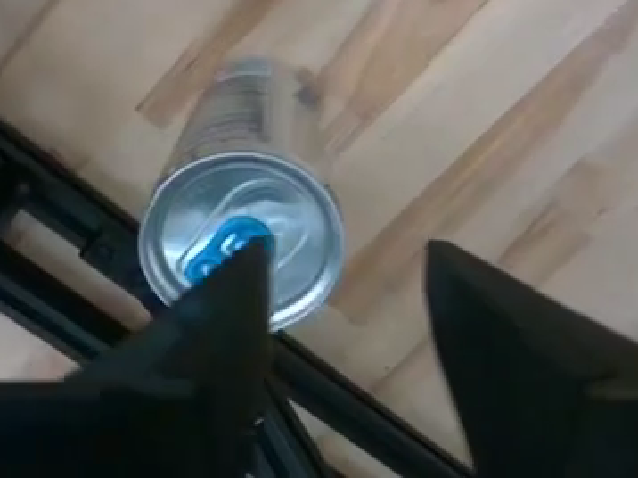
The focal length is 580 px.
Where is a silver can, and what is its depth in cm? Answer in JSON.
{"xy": [243, 191], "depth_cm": 14.2}
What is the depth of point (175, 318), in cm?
7.2
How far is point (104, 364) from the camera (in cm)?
6.2
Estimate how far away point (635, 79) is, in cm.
27.3
